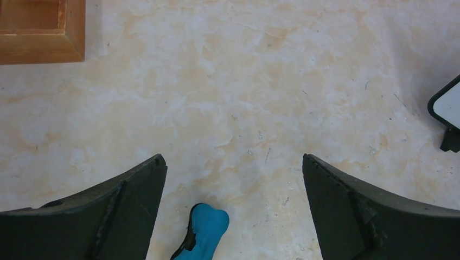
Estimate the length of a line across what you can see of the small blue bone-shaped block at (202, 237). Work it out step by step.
Physical size ≈ 3.1 cm
Edge pixels: (187, 231), (217, 243)
Size in pixels = √((217 - 187)² + (243 - 231)²) = 32 px
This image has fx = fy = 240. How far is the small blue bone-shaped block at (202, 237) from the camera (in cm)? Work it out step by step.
Depth = focal length × physical size / size in pixels = 240 × 3.1 / 32 = 23.2 cm
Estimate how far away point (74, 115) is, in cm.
25.3
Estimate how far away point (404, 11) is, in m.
0.41
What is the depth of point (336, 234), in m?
0.10
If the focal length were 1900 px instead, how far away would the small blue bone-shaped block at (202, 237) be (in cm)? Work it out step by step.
Depth = focal length × physical size / size in pixels = 1900 × 3.1 / 32 = 184.1 cm
